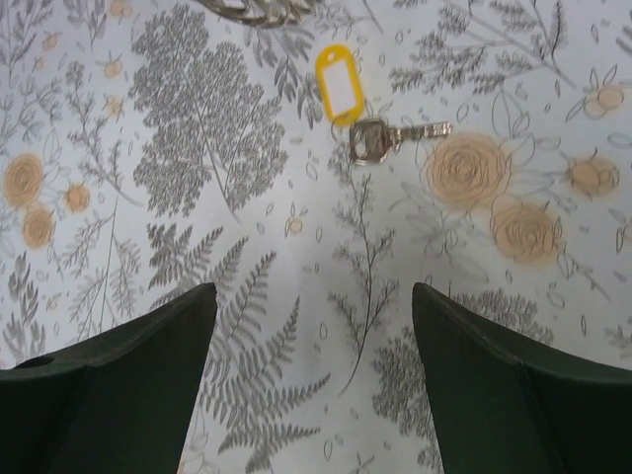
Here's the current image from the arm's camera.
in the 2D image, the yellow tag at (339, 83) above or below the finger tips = above
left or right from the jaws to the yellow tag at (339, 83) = right
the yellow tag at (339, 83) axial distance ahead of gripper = 5in
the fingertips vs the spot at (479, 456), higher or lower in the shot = higher
